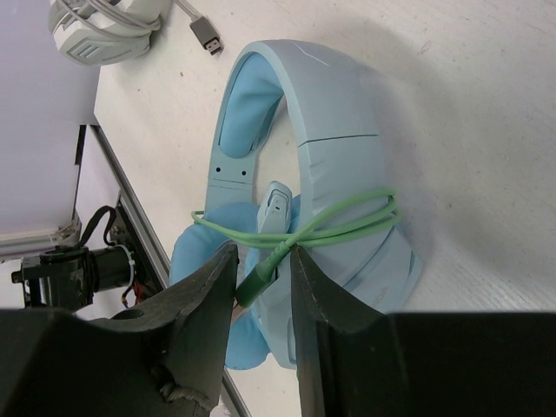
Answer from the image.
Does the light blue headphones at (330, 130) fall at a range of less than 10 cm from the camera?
no
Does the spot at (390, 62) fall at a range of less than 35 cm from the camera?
yes
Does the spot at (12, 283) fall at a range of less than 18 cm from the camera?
no
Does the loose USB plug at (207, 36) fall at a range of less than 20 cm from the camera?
no
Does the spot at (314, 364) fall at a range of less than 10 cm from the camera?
yes
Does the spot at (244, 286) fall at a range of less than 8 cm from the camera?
no
